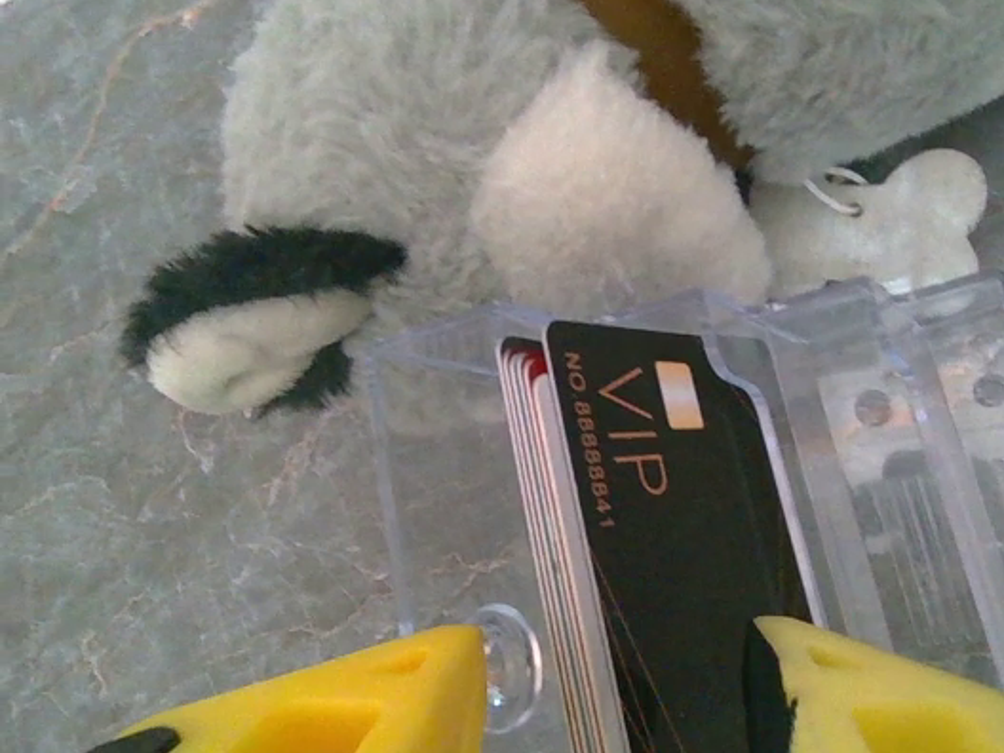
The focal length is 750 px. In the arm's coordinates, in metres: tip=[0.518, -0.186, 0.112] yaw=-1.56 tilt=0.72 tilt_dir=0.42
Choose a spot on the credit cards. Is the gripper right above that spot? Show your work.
Credit cards: pixel (666, 571)
Spot straight below the gripper: (608, 659)
Gap right in the image ≈ 0.006 m
Gap up in the image ≈ 0.010 m
Image right, in the arm's axes = (cos(yaw), sin(yaw)) = (cos(-1.56), sin(-1.56)) = (0.011, -1.000)
Image up, in the arm's axes = (-sin(yaw), cos(yaw)) = (1.000, 0.011)
Move = gap right × image right + gap up × image up = 0.006 × (0.011, -1.000) + 0.010 × (1.000, 0.011) = (0.010, -0.006) m
Target = tip + move = (0.518, -0.186) + (0.010, -0.006) = (0.528, -0.192) m
Distance to move = √(0.010² + (-0.006)²) = 0.012 m
Lined up (within 0.02 m)? 0.012 < 0.02, so yes
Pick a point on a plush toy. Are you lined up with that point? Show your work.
Plush toy: pixel (571, 134)
Spot straight below the gripper: (608, 659)
Gap right in the image ≈ -0.008 m
Gap up in the image ≈ 0.076 m
Image right, in the arm's axes = (cos(yaw), sin(yaw)) = (cos(-1.56), sin(-1.56)) = (0.011, -1.000)
Image up, in the arm's axes = (-sin(yaw), cos(yaw)) = (1.000, 0.011)
Move = gap right × image right + gap up × image up = -0.008 × (0.011, -1.000) + 0.076 × (1.000, 0.011) = (0.076, 0.009) m
Target = tip + move = (0.518, -0.186) + (0.076, 0.009) = (0.594, -0.177) m
Distance to move = √(0.076² + 0.009²) = 0.077 m
Lined up (within 0.02 m)? 0.077 ≥ 0.02, so no
